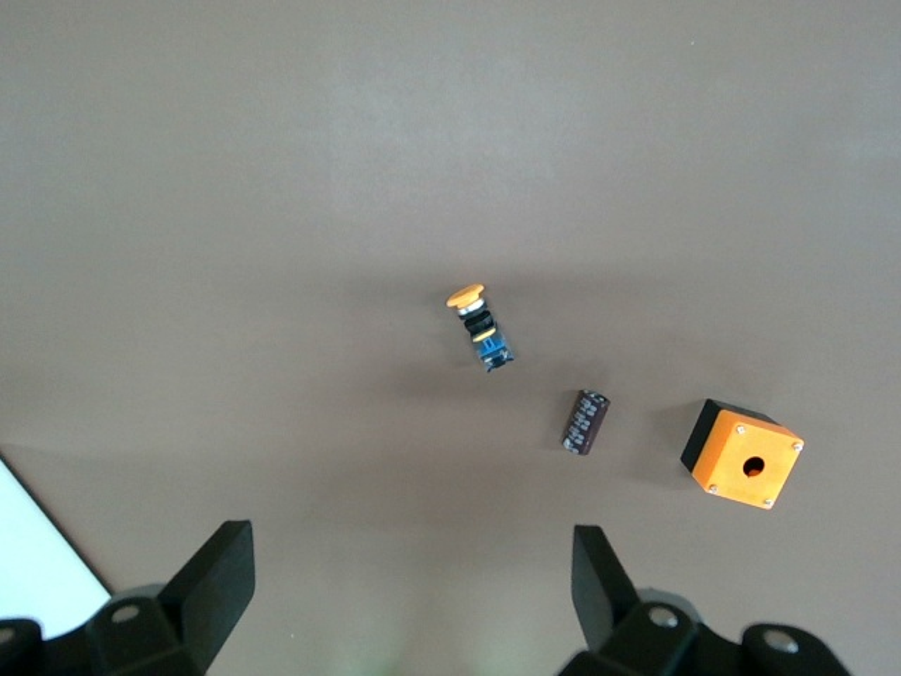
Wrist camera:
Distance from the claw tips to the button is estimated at thirty-six centimetres.
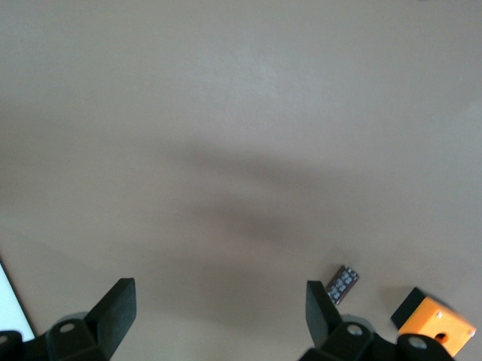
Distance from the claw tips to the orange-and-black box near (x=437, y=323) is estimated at forty-five centimetres.
